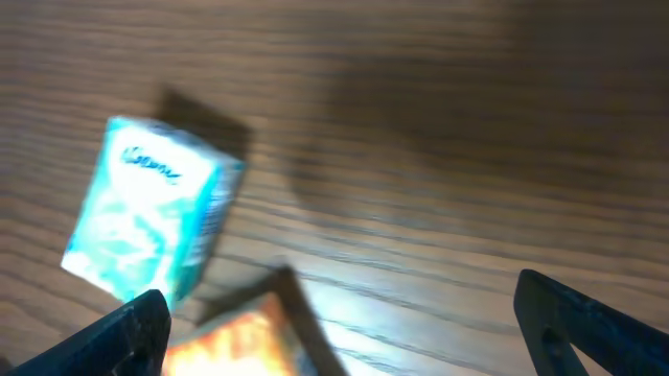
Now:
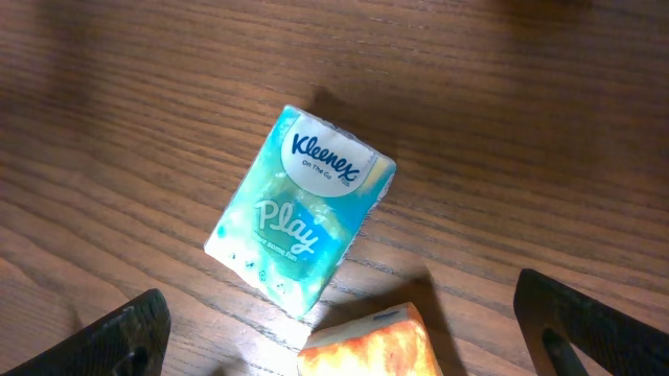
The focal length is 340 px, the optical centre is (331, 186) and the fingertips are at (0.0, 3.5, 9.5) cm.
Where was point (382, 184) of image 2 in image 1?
[212, 184]
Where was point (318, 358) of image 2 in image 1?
[175, 355]
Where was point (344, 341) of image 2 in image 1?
[198, 336]
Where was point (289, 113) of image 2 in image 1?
[113, 125]
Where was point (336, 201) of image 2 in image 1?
[167, 206]
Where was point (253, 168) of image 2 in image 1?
[91, 183]
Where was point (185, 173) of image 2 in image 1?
[62, 191]
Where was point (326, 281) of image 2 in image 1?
[183, 281]
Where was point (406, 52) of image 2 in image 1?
[242, 44]
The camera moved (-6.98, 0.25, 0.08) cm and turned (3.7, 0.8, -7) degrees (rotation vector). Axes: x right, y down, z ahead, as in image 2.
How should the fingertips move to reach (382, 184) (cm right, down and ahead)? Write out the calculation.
Match in image 1: (212, 184)
Lens distortion: small
With the camera's turn undone = (212, 184) rotated by (-3.7, -0.8, 7) degrees = (206, 191)
Disparity in x = 206 − 382 = -176 px
Pixels from centre = 206 − 331 = -125 px
Depth = (focal length × move right − pixels from centre × move ahead) ÷ disparity = (340 × (-6.98) − (-125) × 0.08) ÷ (-176) = (-2373.2 − (-10)) ÷ (-176) = -2363.2 ÷ (-176) = 13.4 cm
Right of the camera = (x − centre x) × depth ÷ focal length = (382 − 331) × 13.4 ÷ 340 = 2.0 cm
Down from the camera = (y − centre y) × depth ÷ focal length = (184 − 186) × 13.4 ÷ 340 = -0.1 cm
From the fingertips = (right, down, depth) − fingertips = (2.0, -0.1, 13.4) − (0.0, 3.5, 9.5) = (2.0, -3.6, 3.9) cm
Between the fingers? no
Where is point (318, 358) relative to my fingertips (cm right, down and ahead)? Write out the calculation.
Match in image 1: (175, 355)
Lens distortion: small
With the camera's turn undone = (175, 355) rotated by (-3.7, -0.8, 7) degrees = (142, 363)
Disparity in x = 142 − 318 = -176 px
Pixels from centre = 142 − 331 = -189 px
Depth = (focal length × move right − pixels from centre × move ahead) ÷ disparity = (340 × (-6.98) − (-189) × 0.08) ÷ (-176) = (-2373.2 − (-15.12)) ÷ (-176) = -2358.08 ÷ (-176) = 13.4 cm
Right of the camera = (x − centre x) × depth ÷ focal length = (318 − 331) × 13.4 ÷ 340 = -0.5 cm
Down from the camera = (y − centre y) × depth ÷ focal length = (358 − 186) × 13.4 ÷ 340 = 6.8 cm
From the fingertips = (right, down, depth) − fingertips = (-0.5, 6.8, 13.4) − (0.0, 3.5, 9.5) = (-0.5, 3.3, 3.9) cm
Between the fingers? no
